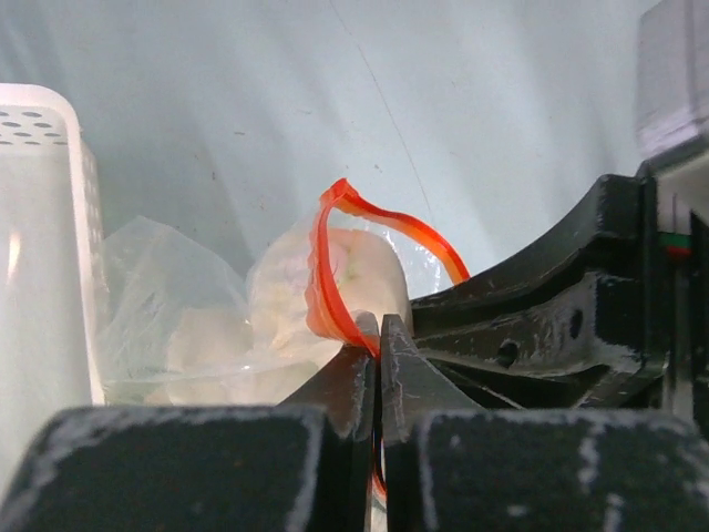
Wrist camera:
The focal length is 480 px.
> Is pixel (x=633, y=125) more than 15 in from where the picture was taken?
yes
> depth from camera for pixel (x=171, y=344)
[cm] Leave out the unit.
33.8
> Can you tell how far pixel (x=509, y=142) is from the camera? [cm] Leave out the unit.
42.5
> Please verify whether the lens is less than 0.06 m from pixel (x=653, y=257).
no
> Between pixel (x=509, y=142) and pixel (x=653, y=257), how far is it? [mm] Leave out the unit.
339
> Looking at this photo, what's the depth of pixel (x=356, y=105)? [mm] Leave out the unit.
386
